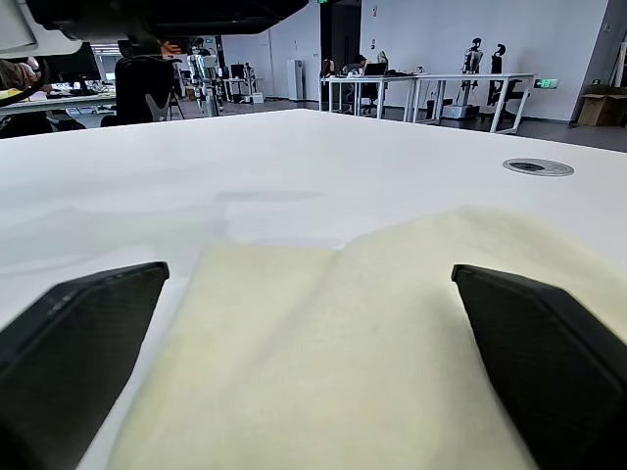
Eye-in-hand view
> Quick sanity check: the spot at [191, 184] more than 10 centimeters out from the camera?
yes
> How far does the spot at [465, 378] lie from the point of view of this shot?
~8.5 centimeters
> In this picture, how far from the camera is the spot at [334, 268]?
~13.8 centimeters
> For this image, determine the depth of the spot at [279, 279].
~13.3 centimeters
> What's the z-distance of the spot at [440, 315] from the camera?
~10.2 centimeters
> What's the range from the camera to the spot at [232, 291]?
~12.8 centimeters
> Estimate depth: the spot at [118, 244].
~19.2 centimeters
